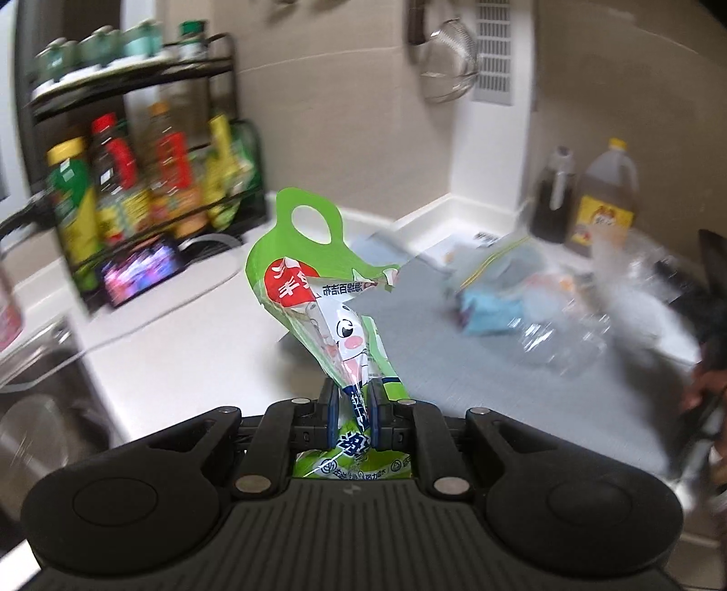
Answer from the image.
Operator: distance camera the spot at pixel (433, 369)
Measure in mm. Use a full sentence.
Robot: The camera sees the spot at pixel (433, 369) at a depth of 324 millimeters.
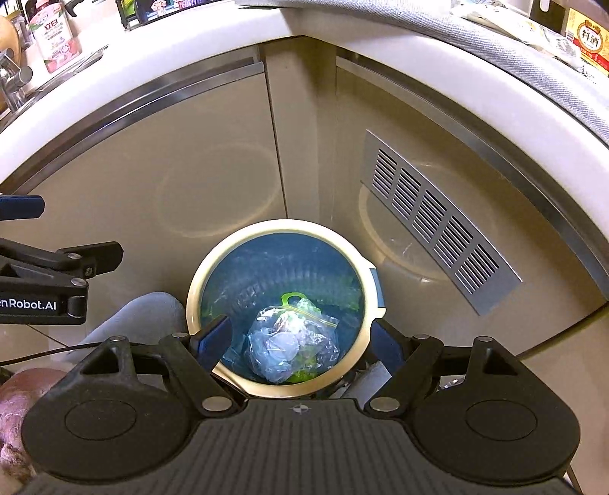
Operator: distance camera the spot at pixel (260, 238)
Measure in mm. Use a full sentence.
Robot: The camera sees the spot at pixel (260, 238) at a depth of 465 millimeters.
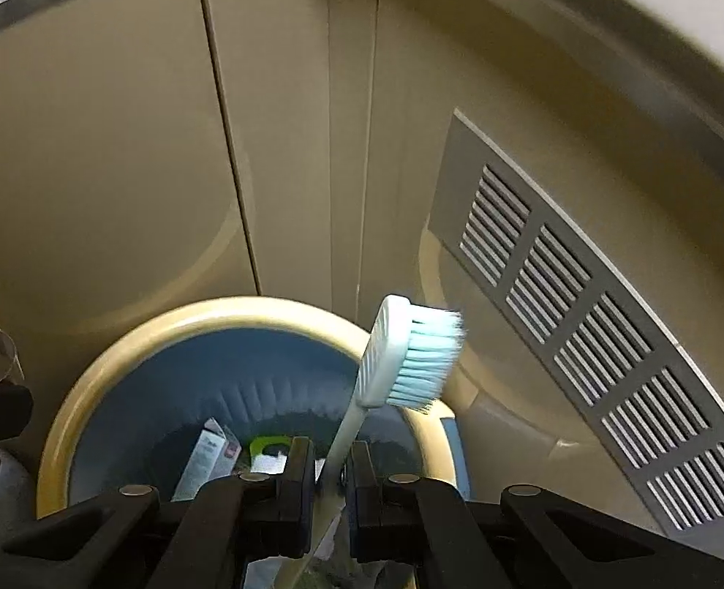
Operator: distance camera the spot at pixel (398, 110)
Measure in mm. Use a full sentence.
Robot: The camera sees the spot at pixel (398, 110) at a depth of 269 millimeters.
